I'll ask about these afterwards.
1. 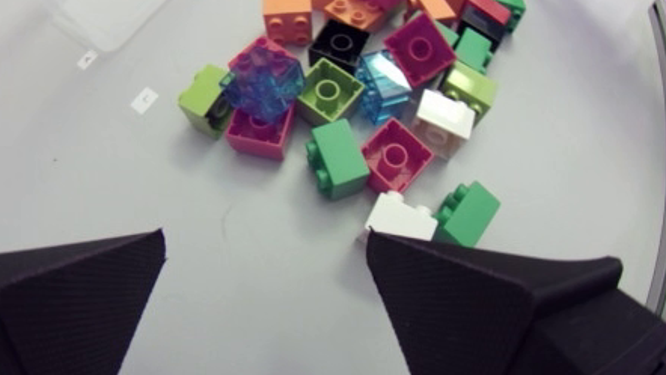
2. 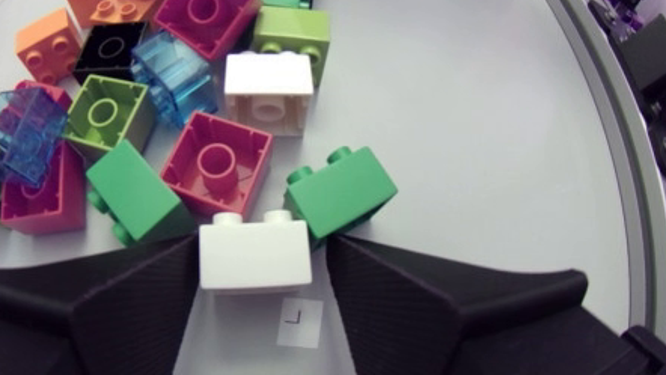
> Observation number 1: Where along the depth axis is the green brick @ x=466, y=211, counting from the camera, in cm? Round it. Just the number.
16
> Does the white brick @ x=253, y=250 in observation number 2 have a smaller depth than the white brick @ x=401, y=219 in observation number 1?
yes
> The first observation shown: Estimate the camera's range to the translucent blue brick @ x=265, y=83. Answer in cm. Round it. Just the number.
16
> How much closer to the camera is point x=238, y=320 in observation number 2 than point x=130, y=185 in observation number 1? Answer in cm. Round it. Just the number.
7
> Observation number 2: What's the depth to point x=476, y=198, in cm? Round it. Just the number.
15
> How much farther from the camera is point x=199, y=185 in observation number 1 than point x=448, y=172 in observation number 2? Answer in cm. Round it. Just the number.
3
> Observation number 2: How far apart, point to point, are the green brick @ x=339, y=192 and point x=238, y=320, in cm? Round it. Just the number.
6
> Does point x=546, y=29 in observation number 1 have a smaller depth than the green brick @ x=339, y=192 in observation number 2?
no
